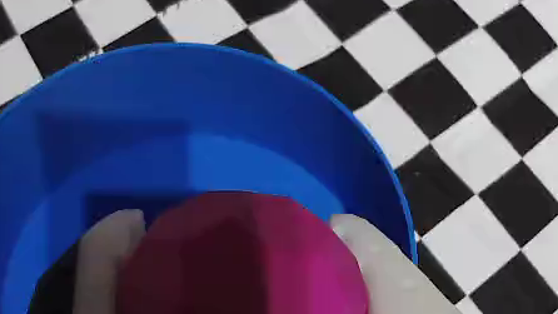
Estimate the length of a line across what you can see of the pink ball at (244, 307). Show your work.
Actual size ≈ 3.5 cm
Endpoints: (118, 307), (367, 307)
Size in pixels = 367 - 118 = 249 px
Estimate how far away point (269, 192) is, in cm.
18.4
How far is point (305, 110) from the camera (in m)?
0.164
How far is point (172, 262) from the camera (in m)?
0.090
